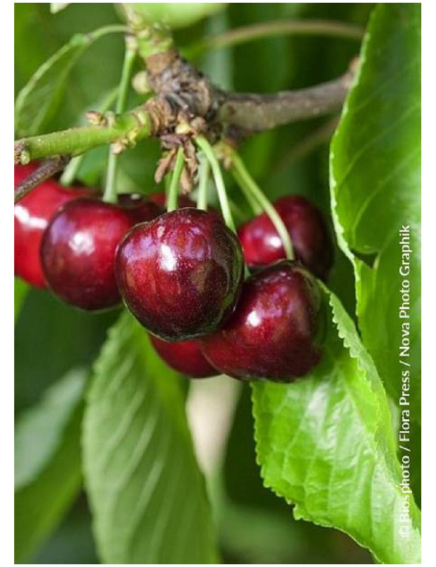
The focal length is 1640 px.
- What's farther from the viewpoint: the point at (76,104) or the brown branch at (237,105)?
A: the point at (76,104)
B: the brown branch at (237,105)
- A
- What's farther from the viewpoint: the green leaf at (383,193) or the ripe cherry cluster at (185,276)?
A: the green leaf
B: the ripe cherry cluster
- A
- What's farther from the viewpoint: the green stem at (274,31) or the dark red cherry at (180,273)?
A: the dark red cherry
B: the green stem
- B
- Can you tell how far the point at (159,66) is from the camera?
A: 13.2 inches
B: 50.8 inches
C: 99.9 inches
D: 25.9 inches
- A
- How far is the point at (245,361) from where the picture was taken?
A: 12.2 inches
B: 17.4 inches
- A
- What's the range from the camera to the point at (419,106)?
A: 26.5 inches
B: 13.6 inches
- B
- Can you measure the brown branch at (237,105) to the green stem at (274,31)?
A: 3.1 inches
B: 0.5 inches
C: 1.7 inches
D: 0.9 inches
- A
